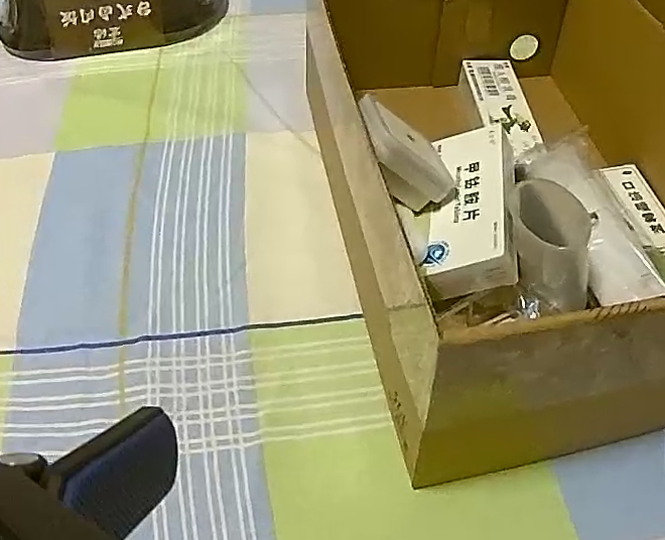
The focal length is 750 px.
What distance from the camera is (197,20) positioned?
621 mm

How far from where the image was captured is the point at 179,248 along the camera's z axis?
1.544 feet

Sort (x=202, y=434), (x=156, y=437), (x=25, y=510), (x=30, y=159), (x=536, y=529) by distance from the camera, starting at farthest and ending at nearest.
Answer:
(x=30, y=159) > (x=202, y=434) > (x=536, y=529) > (x=156, y=437) > (x=25, y=510)

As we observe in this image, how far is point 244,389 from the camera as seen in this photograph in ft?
1.33

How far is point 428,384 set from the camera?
0.29 meters

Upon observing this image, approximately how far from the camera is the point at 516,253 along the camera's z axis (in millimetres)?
408

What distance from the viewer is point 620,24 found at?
0.47m

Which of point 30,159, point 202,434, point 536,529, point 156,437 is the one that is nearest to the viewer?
point 156,437

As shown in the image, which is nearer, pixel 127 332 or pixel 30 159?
pixel 127 332

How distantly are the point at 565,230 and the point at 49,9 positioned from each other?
45.1 centimetres

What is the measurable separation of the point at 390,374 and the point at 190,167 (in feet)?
0.75

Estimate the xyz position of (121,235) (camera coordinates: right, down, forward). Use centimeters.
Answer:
(-13.8, -2.2, 47.6)

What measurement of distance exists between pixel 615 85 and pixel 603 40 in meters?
0.04

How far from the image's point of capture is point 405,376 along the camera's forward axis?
0.34m

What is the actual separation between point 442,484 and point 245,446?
0.10 m

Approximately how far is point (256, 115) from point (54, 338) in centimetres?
23.2

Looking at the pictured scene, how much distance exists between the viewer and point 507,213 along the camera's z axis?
0.42 meters

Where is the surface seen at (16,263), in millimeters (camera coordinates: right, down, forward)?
(-205, -2, 458)

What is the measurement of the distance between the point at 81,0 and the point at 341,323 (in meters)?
0.36

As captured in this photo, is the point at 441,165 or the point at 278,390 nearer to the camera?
the point at 278,390

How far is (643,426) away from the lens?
1.216ft

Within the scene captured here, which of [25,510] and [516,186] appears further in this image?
[516,186]

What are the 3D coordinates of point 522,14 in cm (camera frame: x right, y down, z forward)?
(14.4, -19.7, 54.4)
